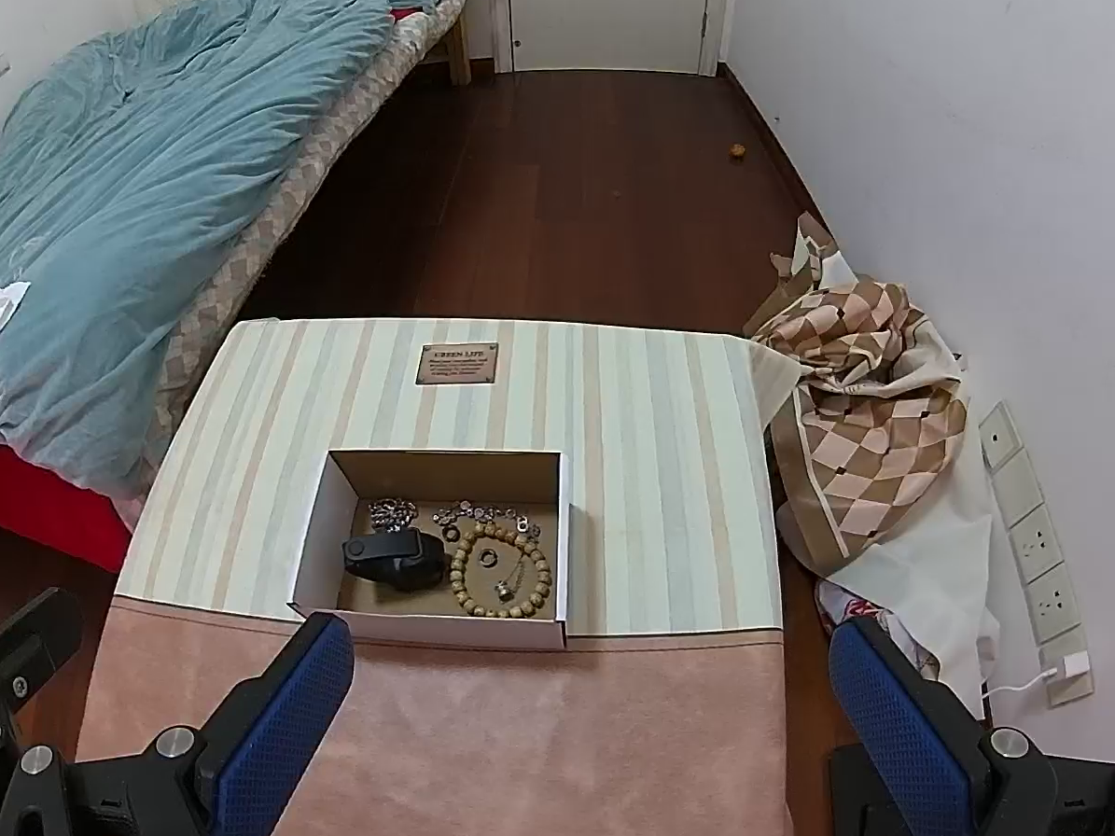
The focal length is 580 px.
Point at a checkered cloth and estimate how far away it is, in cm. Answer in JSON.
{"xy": [871, 424], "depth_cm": 79.6}
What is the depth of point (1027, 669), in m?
0.588
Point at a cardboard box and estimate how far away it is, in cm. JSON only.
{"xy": [529, 482], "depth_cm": 41.8}
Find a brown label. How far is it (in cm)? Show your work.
Position in the image: (446, 361)
Edges: (420, 364), (496, 362)
Span in the image = √((496 - 420)² + (364 - 362)²) = 76 px
Real span ≈ 7.3 cm
Depth = focal length × real span / span in the image = 580 × 7.3 / 76 = 55.7 cm
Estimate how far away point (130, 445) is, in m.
0.456
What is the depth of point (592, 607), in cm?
40.3
